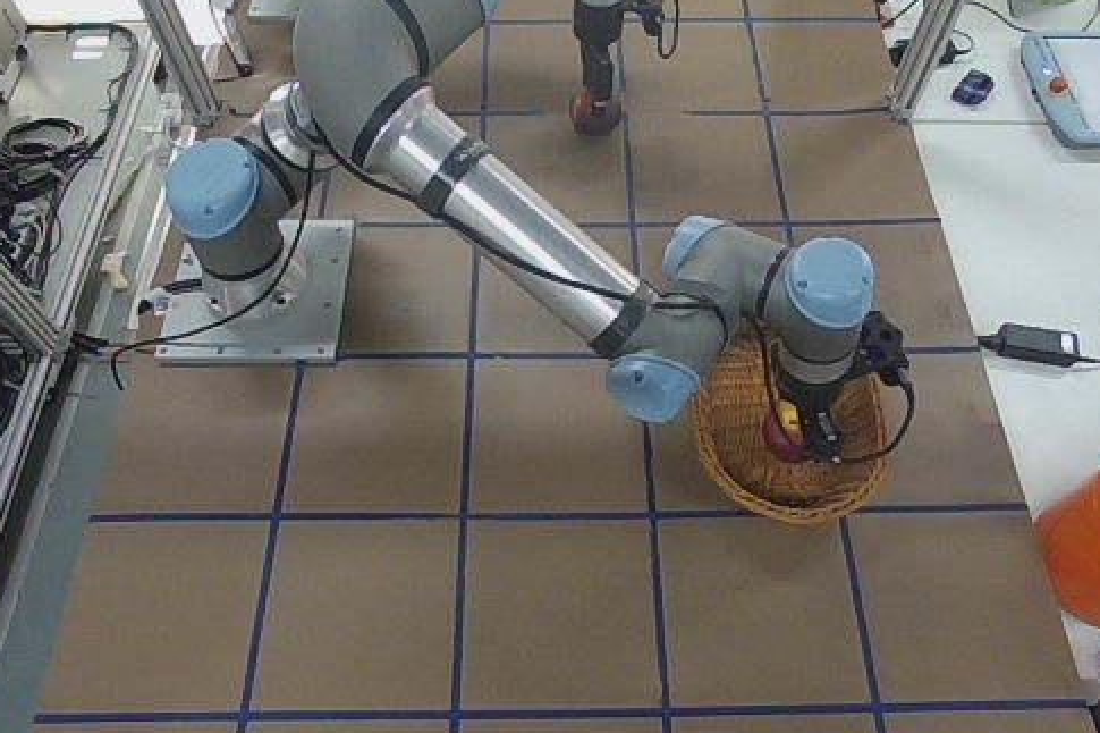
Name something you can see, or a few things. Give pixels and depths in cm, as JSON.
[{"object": "black power adapter", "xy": [1028, 343], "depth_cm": 125.5}, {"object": "dark blue mouse", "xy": [976, 87], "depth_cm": 153.3}]
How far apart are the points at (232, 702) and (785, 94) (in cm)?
125.9
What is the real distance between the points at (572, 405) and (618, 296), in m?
0.425
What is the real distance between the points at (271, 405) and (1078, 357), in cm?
118.4
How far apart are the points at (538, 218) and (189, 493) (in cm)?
64.4
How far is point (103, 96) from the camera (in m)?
2.403
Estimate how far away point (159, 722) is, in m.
0.943
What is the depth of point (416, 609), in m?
1.008
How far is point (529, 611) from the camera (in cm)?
100.5
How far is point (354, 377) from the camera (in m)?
1.168
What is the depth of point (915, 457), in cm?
109.9
